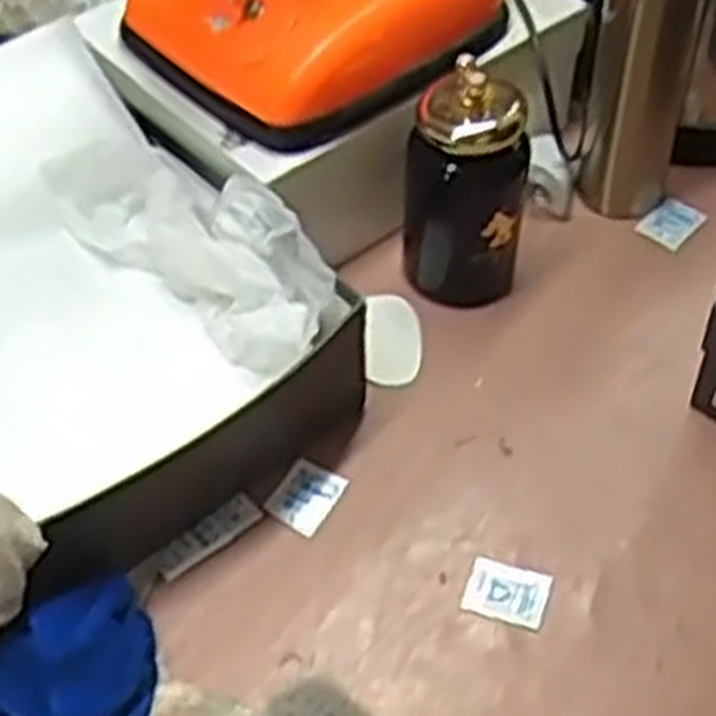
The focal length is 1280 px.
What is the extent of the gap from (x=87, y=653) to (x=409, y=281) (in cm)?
35.6

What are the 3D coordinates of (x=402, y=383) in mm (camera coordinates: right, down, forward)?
(29, 16, 813)

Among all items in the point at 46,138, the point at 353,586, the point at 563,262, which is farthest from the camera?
the point at 563,262

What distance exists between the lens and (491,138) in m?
0.776

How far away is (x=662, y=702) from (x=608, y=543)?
0.327 feet

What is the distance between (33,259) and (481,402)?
0.290 meters

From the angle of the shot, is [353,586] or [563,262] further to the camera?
[563,262]

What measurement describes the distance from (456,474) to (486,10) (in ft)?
1.100

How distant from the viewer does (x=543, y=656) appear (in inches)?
27.45

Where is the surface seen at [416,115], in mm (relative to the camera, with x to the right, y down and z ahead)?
(36, -149, 787)

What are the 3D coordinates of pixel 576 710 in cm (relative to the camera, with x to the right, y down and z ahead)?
(11.6, 18.6, 67.5)

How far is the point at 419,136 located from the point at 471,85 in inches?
1.77

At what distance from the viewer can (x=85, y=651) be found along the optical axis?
64.1 cm

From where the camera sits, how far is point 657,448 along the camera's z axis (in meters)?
0.788

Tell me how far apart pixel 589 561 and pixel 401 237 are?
26.5 centimetres

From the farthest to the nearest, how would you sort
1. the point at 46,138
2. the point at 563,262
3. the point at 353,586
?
the point at 563,262
the point at 46,138
the point at 353,586

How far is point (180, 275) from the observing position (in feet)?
2.532

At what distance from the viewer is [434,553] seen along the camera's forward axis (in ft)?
2.434

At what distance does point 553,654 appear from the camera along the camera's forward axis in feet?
2.289

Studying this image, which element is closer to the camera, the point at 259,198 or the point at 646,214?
the point at 259,198

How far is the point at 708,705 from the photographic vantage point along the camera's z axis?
67.9cm

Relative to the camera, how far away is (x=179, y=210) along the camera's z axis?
0.787 meters

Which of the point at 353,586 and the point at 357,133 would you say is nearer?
the point at 353,586
